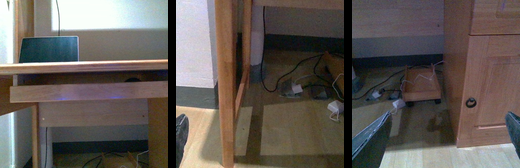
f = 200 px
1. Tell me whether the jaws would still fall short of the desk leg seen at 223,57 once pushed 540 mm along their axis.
no
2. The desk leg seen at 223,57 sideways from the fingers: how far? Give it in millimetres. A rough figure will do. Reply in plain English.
It comes to 69 mm to the left.
